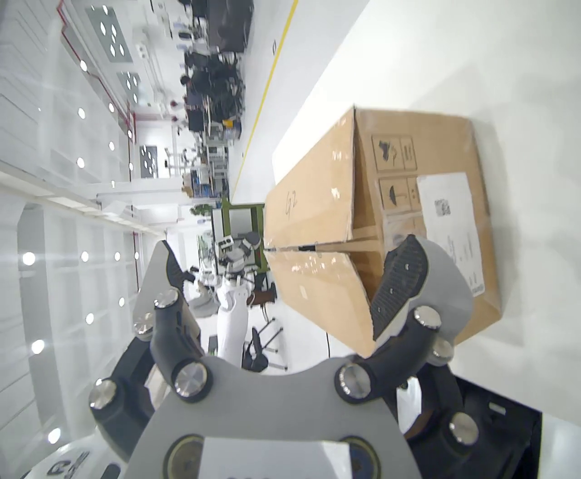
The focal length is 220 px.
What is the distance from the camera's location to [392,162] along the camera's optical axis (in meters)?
0.191

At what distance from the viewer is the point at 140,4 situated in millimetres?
3573

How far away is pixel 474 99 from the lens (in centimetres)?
22.3

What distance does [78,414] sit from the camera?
3.577 m

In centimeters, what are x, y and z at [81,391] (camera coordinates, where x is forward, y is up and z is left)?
(377.7, -311.4, 394.2)

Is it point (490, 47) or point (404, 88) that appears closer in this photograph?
point (490, 47)

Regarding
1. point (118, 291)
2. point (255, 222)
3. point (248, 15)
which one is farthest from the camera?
point (118, 291)

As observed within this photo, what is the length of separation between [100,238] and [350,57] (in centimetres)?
671.0

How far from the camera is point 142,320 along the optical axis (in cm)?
7.7

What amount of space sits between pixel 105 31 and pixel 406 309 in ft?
22.712

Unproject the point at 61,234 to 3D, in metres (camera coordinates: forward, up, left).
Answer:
(4.046, -0.065, 4.459)

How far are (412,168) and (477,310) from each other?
166 millimetres

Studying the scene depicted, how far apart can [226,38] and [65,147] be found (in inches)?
148.20

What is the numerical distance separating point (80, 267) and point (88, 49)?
15.385 ft

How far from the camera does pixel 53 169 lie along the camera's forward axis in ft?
12.141

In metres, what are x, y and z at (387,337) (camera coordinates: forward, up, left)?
(0.073, -0.037, -0.035)

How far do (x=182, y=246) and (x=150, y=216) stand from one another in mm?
1348

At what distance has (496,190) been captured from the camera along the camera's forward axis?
0.218m

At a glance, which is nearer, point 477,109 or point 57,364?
point 477,109

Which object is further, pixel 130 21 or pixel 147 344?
pixel 130 21

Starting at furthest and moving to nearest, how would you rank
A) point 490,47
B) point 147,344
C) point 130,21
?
point 130,21 > point 490,47 > point 147,344

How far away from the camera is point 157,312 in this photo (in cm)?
7.5

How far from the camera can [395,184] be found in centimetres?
19.0
